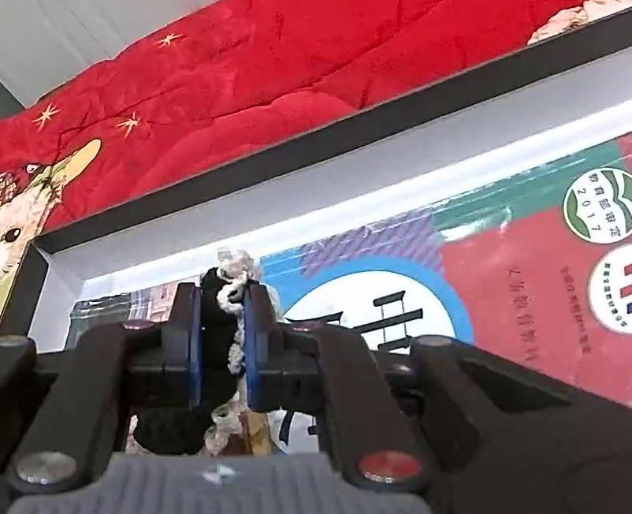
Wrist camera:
[INFO] real distance the surface at <214, 109> to the surface at <44, 225>: 14.0 cm
[INFO] farther from viewpoint the surface at <211, 344> vs the surface at <214, 109>: the surface at <214, 109>
[INFO] range to the surface at <44, 225>: 36.2 cm
[INFO] measured depth of the surface at <481, 270>: 19.7 cm
